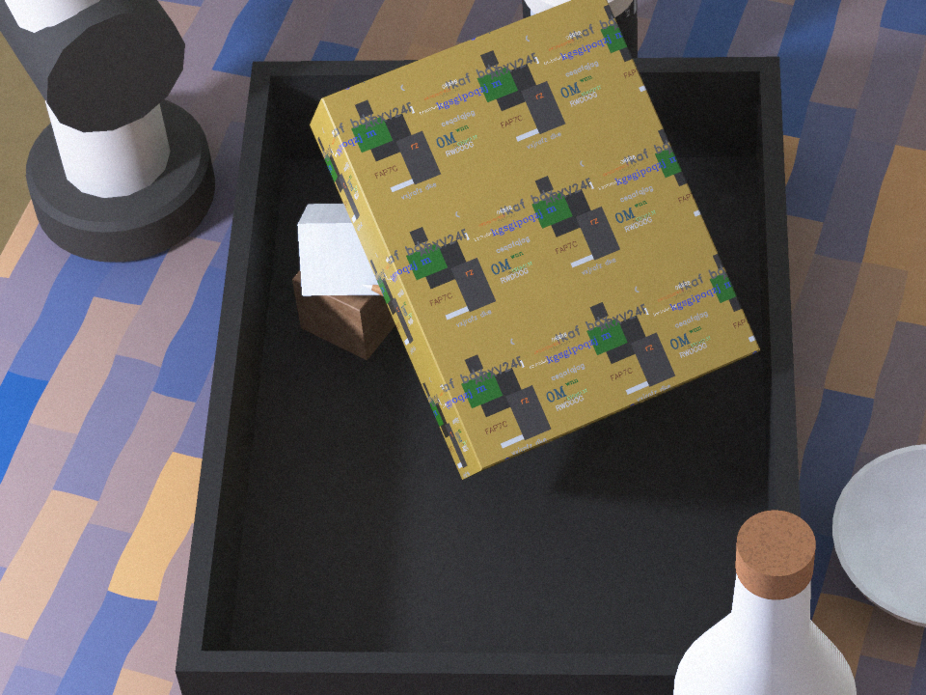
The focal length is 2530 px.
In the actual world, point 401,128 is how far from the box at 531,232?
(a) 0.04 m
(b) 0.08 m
(b) 0.08 m
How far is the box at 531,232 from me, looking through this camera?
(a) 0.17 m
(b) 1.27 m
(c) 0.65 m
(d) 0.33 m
(b) 1.27 m
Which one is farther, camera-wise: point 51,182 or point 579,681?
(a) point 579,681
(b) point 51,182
(b) point 51,182
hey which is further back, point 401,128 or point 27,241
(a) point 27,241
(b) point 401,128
(a) point 27,241
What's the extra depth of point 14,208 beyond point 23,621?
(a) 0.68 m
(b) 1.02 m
(b) 1.02 m
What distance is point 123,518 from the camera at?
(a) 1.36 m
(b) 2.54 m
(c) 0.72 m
(a) 1.36 m
